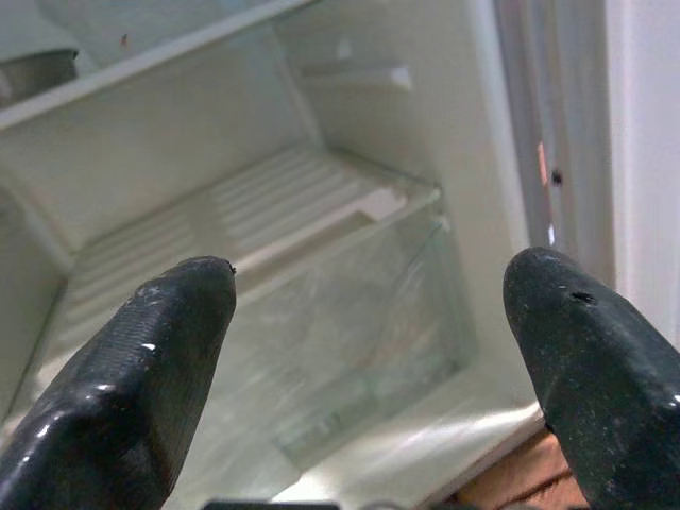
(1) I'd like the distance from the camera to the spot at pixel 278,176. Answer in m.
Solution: 0.459
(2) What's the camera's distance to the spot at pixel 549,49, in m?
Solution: 0.220
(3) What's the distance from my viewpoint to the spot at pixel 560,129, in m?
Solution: 0.239
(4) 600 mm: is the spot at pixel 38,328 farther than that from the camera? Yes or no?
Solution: No
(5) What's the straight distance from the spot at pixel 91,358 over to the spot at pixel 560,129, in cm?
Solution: 25.2
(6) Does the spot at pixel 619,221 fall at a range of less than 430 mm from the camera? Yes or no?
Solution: Yes
